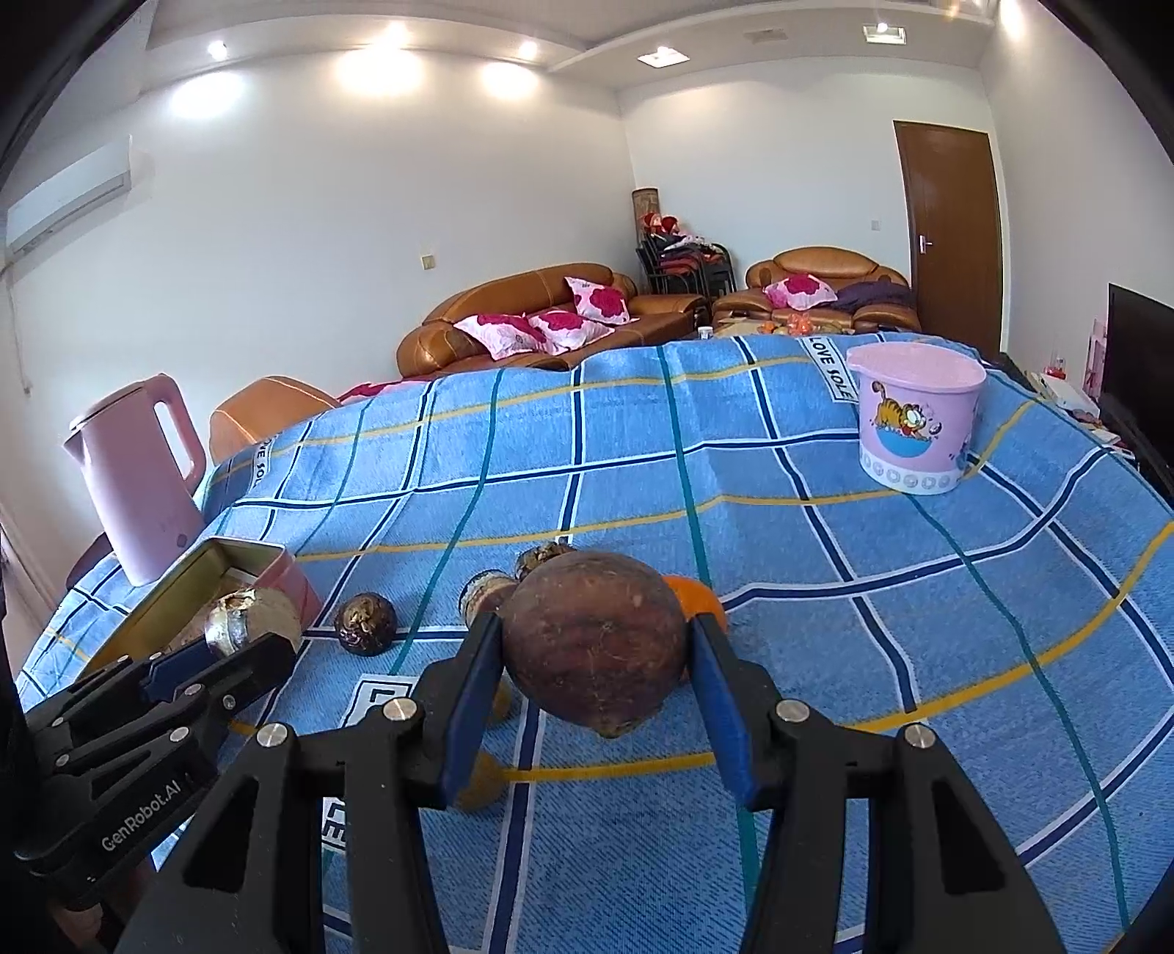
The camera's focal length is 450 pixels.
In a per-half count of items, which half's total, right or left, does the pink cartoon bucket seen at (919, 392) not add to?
left
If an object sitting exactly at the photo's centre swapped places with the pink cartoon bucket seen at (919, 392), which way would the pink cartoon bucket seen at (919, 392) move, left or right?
left
